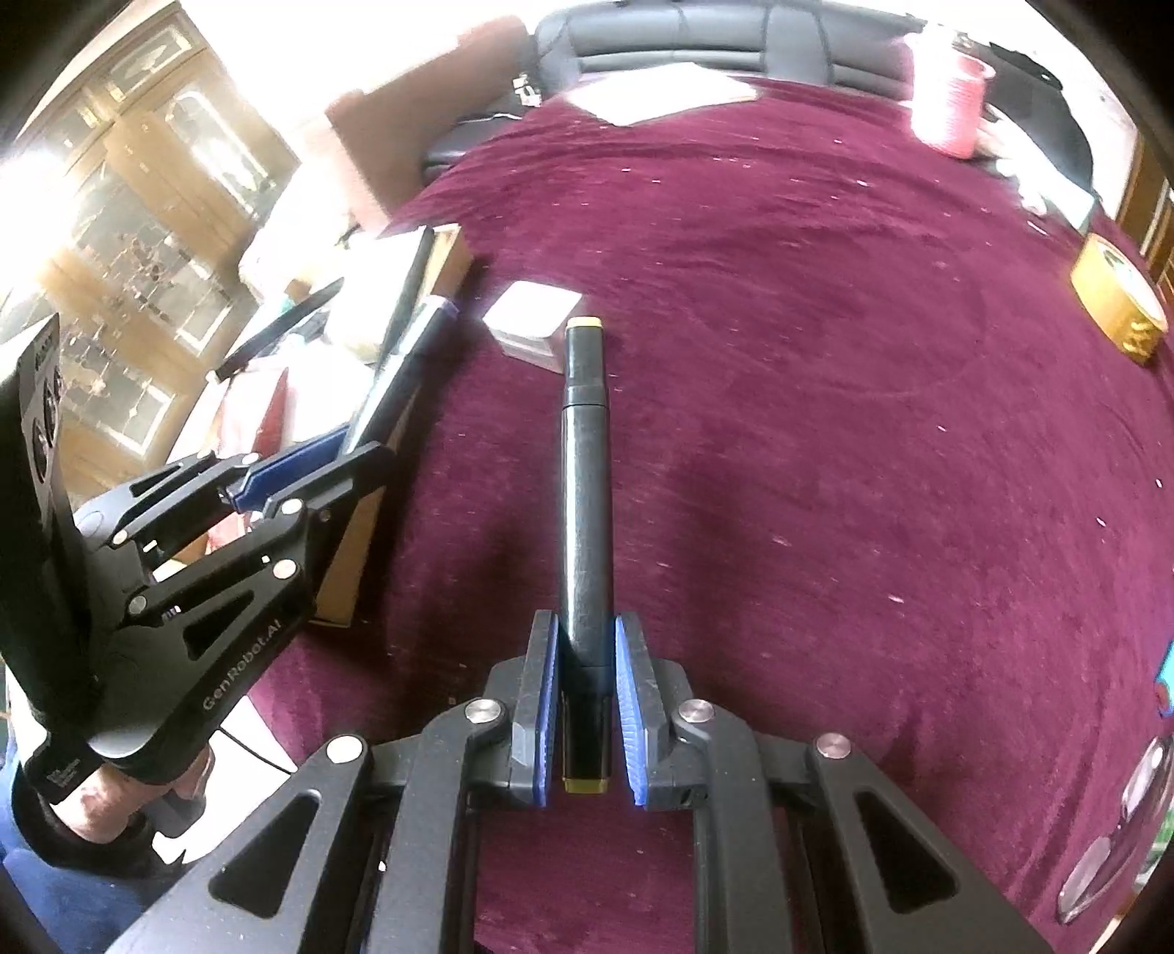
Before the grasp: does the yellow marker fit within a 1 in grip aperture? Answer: Yes
